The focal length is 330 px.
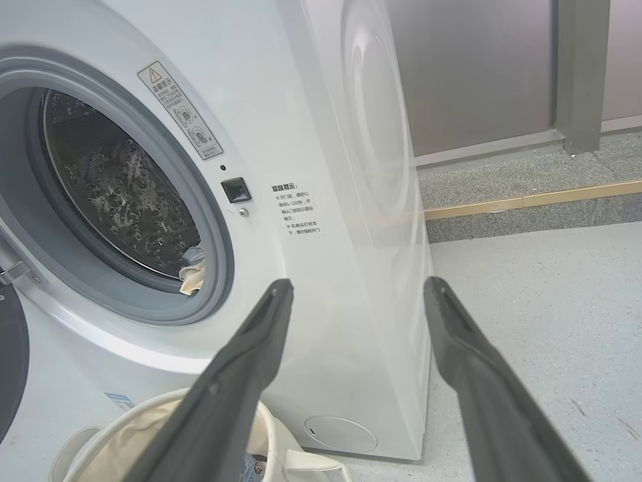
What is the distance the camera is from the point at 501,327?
65.4 centimetres

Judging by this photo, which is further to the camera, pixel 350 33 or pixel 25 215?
pixel 25 215

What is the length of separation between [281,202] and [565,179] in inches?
35.67

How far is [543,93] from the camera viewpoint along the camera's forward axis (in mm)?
956

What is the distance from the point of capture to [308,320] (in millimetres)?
359

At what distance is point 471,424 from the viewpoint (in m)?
0.069

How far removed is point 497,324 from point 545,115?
76.4cm

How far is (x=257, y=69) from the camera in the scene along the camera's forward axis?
235 millimetres

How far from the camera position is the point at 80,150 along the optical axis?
0.515 metres

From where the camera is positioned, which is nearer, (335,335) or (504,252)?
(335,335)

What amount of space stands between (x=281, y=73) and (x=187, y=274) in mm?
376

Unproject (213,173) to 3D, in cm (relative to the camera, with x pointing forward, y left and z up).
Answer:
(31.8, 9.9, 6.3)

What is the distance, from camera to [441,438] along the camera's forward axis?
0.515 meters

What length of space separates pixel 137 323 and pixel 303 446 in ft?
1.052

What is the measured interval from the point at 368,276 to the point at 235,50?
218 millimetres

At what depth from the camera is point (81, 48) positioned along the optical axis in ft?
0.941

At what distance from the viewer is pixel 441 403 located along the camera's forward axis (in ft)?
1.851

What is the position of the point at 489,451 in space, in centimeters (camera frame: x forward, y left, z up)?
(6.0, -3.3, -4.1)

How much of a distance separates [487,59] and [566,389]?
93.9cm

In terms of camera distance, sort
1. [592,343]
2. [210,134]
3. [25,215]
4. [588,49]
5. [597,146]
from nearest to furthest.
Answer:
[210,134] < [25,215] < [592,343] < [588,49] < [597,146]

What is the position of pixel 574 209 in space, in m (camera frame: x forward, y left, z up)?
(0.802, -0.677, 0.084)

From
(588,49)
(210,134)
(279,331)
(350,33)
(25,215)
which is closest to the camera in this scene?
(279,331)
